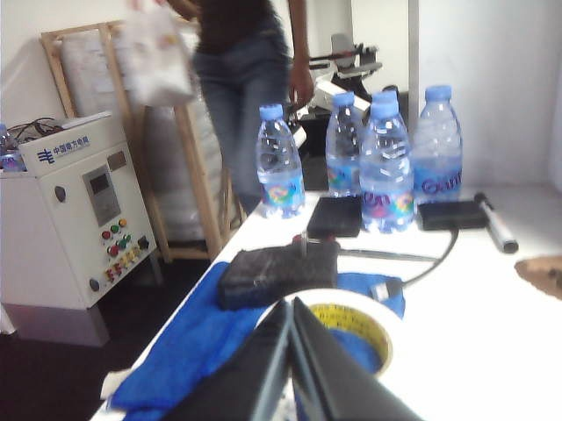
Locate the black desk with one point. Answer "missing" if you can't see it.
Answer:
missing
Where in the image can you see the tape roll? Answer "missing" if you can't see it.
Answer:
(347,326)
